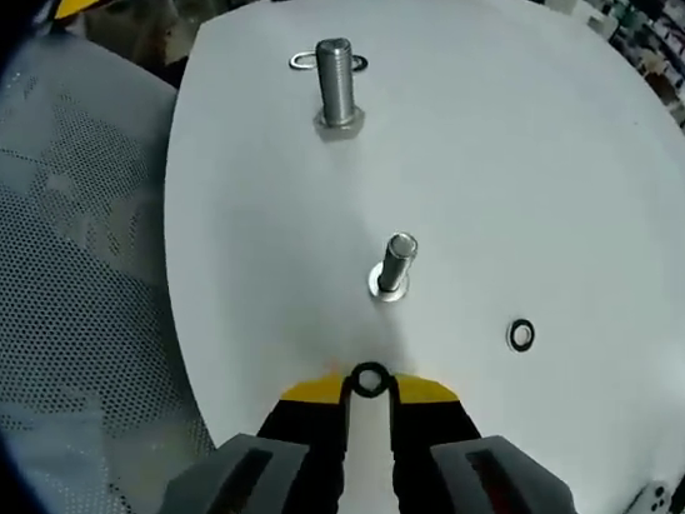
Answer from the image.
How far is the small dark washer at [369, 380] from me, looking through this camera? Give it in centimeters. A rough figure will do.
=> Its depth is about 12 centimeters.
Is the white table at [540, 148] more remote from the camera than the larger stud at [336, 83]?
=> Yes.
Which of the spot at pixel [488, 179] and the loose washer at [520, 334] is at the greater distance from the camera?
=> I think the spot at pixel [488, 179].
Depth estimate for the spot at pixel [499, 164], please. Give it in centimeters. A rough figure will do.
=> Somewhere near 15 centimeters.
Depth estimate for the spot at pixel [136, 270], please. Give it in centimeters. A rough figure will do.
=> Roughly 15 centimeters.
Depth reading at the spot at pixel [363, 184]? Give it in centimeters. A rough figure will do.
=> I'd say 16 centimeters.
Between the small dark washer at [369, 380] and the larger stud at [336, 83], what's the distance? Give it in centimeters. A rough figure will do.
=> ~16 centimeters
